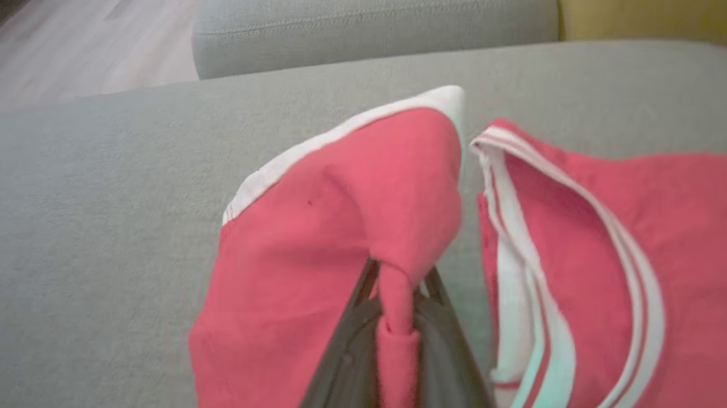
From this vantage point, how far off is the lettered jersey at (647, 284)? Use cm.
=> Looks like 14.8 cm.
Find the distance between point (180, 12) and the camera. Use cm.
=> Close to 145.0 cm.
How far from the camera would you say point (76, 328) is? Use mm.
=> The depth is 230 mm.
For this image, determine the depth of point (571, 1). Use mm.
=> I'd estimate 443 mm.
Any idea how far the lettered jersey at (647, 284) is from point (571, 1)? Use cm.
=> roughly 44.8 cm
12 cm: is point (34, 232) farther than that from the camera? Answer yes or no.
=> yes
